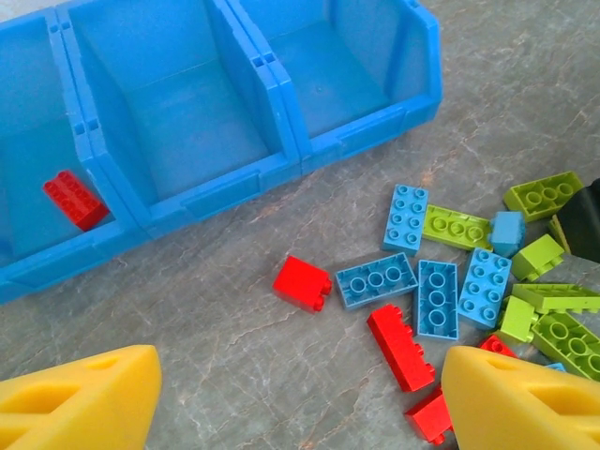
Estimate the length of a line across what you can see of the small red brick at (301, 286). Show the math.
Actual size ~ 3.5 cm
Edge pixels: (293, 303), (312, 265)
Apparent size = sqrt((312 - 293)**2 + (303 - 265)**2) = 42 px
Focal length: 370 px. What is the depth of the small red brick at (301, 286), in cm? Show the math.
Distance from the camera = focal length * actual size / apparent size = 370 * 3.5 / 42 = 30.8 cm
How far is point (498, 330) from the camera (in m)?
0.285
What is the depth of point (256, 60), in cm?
31.1
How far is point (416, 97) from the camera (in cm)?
35.2
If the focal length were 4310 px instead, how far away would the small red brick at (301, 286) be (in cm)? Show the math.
Distance from the camera = focal length * actual size / apparent size = 4310 * 3.5 / 42 = 359.2 cm
